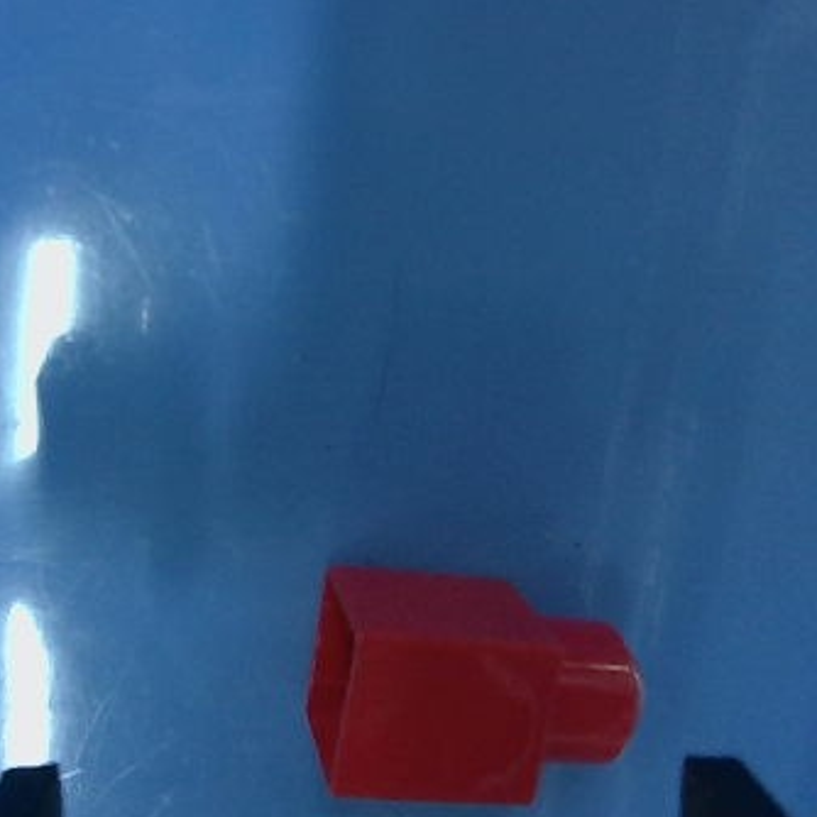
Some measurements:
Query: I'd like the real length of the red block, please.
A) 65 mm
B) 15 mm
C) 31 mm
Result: A
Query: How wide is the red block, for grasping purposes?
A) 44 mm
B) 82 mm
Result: A
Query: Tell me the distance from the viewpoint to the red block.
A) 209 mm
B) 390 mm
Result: A
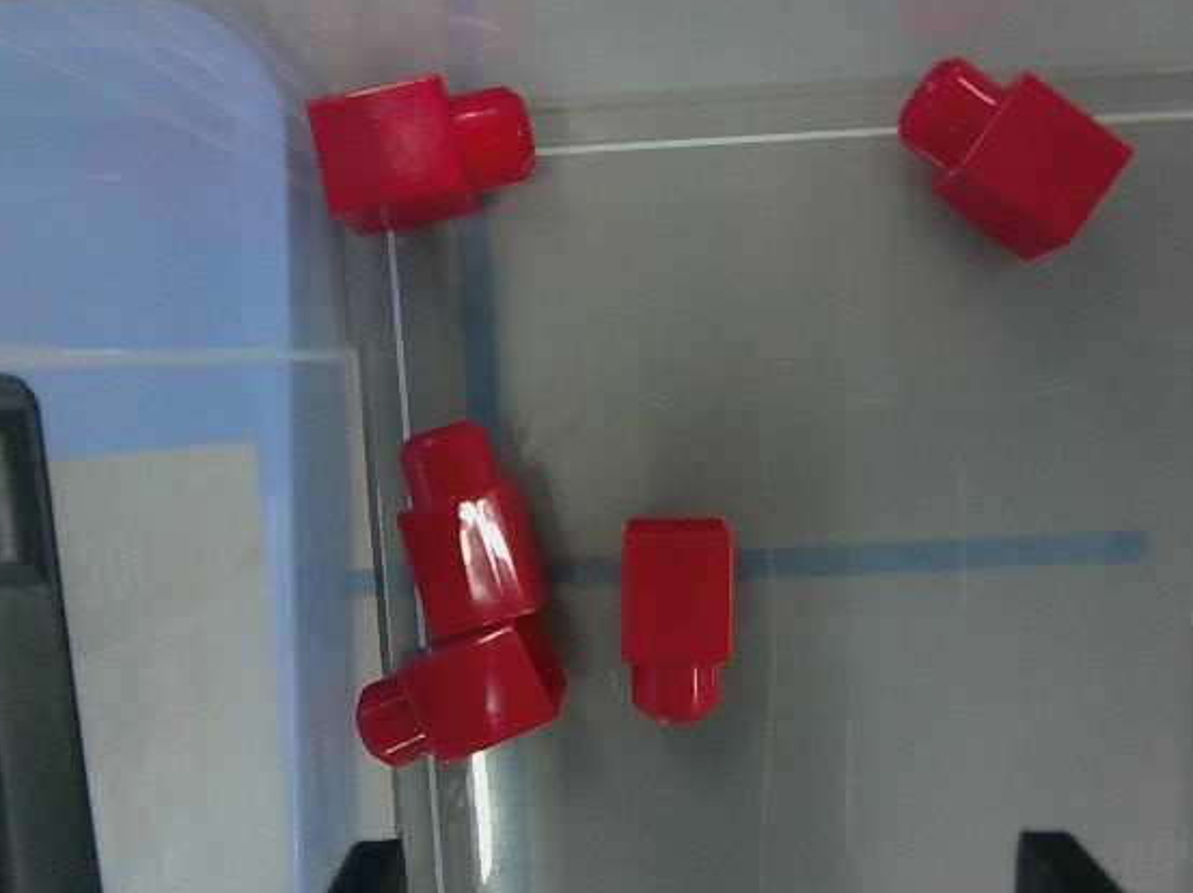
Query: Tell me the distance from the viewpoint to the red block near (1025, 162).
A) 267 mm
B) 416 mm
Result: A
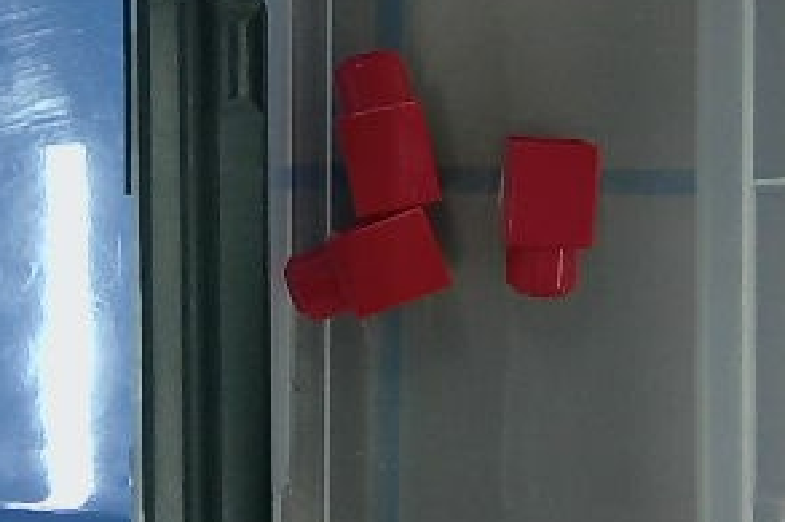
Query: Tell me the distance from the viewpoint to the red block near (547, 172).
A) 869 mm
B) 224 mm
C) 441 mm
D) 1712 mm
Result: C
